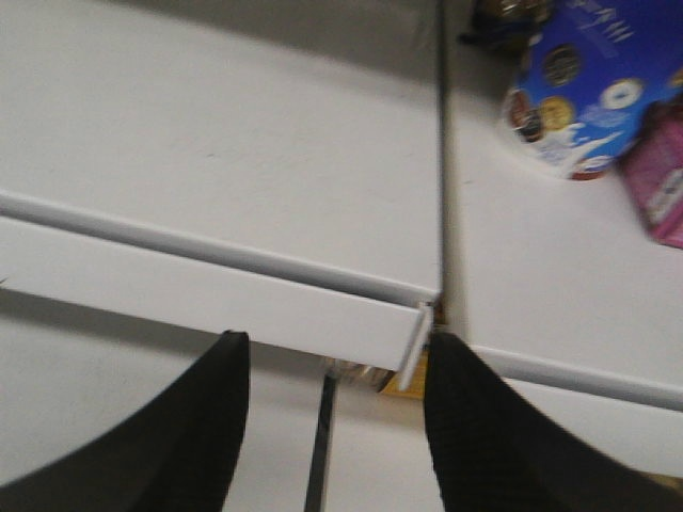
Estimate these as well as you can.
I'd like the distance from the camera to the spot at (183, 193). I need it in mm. 211
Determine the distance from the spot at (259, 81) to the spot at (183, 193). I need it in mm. 102
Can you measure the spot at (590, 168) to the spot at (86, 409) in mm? 419
